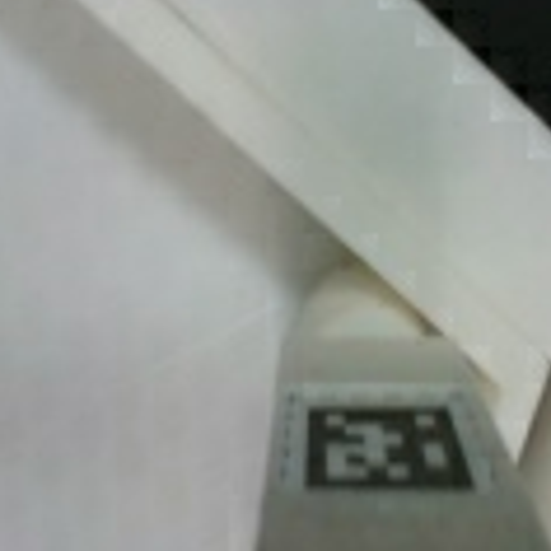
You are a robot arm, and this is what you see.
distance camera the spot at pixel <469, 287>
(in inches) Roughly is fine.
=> 5 in
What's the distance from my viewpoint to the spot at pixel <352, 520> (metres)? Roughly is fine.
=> 0.08 m
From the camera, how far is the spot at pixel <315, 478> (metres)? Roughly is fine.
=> 0.09 m
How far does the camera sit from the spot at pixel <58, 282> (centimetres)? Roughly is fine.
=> 16 cm
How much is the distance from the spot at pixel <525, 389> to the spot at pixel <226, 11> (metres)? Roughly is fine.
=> 0.07 m
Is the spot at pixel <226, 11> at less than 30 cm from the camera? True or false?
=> True
